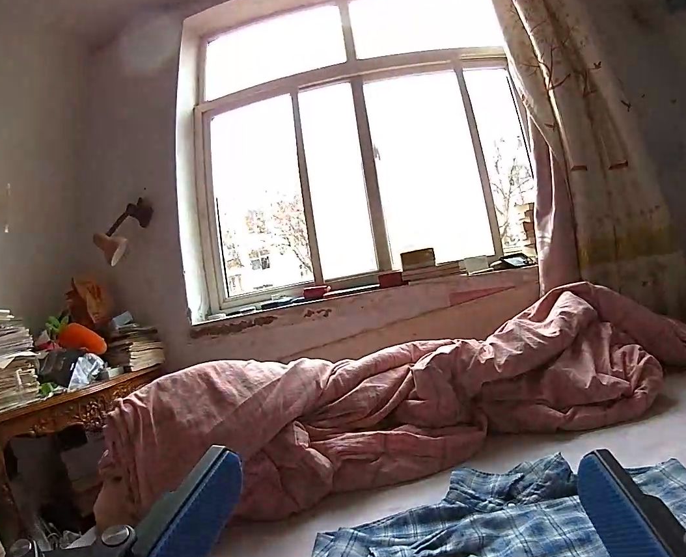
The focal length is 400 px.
depth at pixel (584, 452): 574 mm
pixel (288, 209) vs pixel (599, 116) closest: Pixel (599, 116)
camera range to pixel (321, 170): 1654 mm
